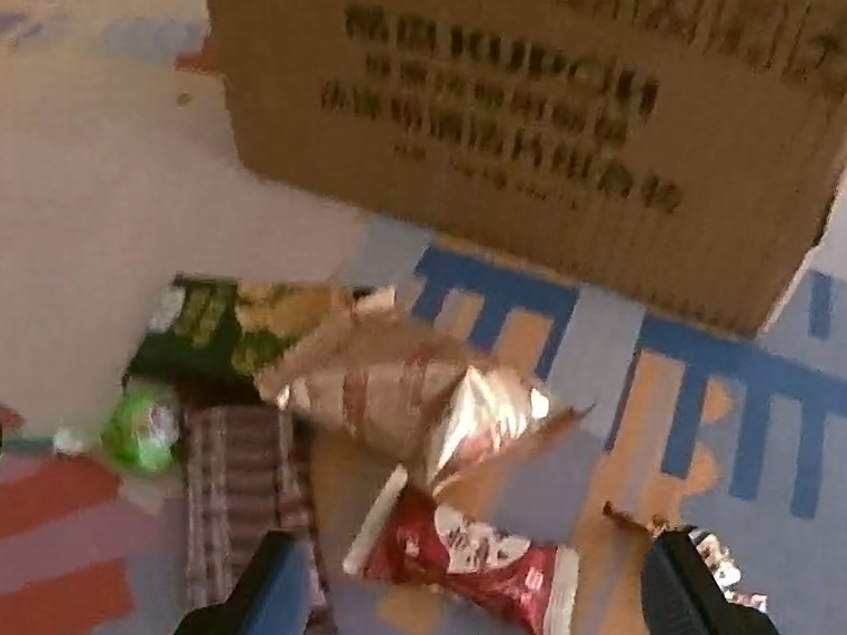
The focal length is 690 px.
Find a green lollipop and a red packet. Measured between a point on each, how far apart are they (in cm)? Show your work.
Green lollipop: at (145, 423), depth ≈ 19.3 cm
Red packet: at (478, 562), depth ≈ 17.6 cm
Gap in the image plane ≈ 10.8 cm
Depth gap = 19.3 - 17.6 = 1.7 cm
Straight-line distance = √(gap in the image plane² + depth gap²) = √(10.8² + 1.7²) = 10.9 cm
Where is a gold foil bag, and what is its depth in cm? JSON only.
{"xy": [422, 395], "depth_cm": 18.4}
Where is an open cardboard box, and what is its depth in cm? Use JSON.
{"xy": [556, 39], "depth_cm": 18.0}
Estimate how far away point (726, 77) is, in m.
0.165
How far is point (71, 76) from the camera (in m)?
0.356
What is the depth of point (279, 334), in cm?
22.3
